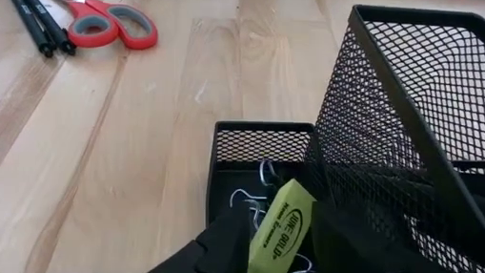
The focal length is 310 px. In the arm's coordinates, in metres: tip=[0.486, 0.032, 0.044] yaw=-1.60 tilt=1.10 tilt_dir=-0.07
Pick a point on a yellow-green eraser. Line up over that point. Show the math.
Yellow-green eraser: at (278, 235)
Spot straight below the gripper: (268, 251)
Error right in the picture ≈ 0.005 m
Error up in the picture ≈ 0.008 m
Picture right, in the arm's axes = (cos(yaw), sin(yaw)) = (cos(-1.60), sin(-1.60)) = (-0.029, -1.000)
Picture up, in the arm's axes = (-sin(yaw), cos(yaw)) = (1.000, -0.029)
Move = error right × picture right + error up × picture up = 0.005 × (-0.029, -1.000) + 0.008 × (1.000, -0.029) = (0.008, -0.005) m
Goal = tip + move = (0.486, 0.032) + (0.008, -0.005) = (0.494, 0.027) m
Length of the move = √(0.008² + (-0.005)²) = 0.009 m
Lined up before moving (within 0.02 m)? 0.009 < 0.02, so yes
